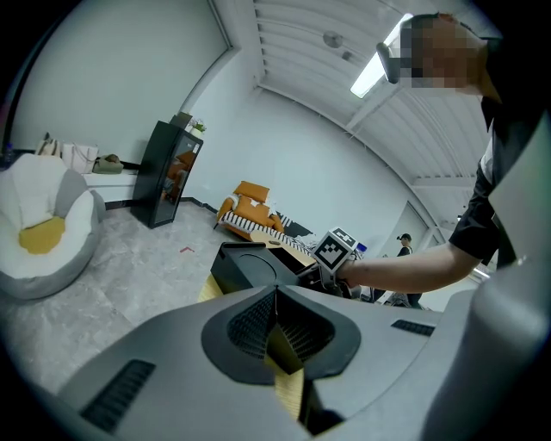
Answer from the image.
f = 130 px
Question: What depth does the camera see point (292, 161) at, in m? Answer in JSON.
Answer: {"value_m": 2.218}

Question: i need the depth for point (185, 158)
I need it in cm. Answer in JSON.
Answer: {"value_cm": 110.0}

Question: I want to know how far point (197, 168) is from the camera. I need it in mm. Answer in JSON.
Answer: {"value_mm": 1978}

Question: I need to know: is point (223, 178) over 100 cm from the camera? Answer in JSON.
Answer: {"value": true}

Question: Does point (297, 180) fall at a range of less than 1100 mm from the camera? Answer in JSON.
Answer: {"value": false}

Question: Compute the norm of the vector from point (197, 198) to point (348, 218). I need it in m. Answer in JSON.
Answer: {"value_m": 3.033}

